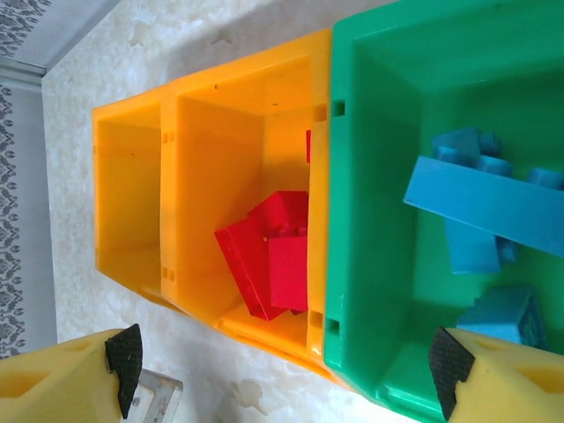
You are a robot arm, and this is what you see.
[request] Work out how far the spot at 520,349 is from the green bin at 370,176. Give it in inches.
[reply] 3.5
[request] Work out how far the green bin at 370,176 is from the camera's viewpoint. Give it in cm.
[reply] 15.1
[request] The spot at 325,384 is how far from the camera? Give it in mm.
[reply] 245
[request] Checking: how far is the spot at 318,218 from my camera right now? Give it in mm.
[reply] 147
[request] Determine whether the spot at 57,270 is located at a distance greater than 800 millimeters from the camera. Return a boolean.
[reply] False
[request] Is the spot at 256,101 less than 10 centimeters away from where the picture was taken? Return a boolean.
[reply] False
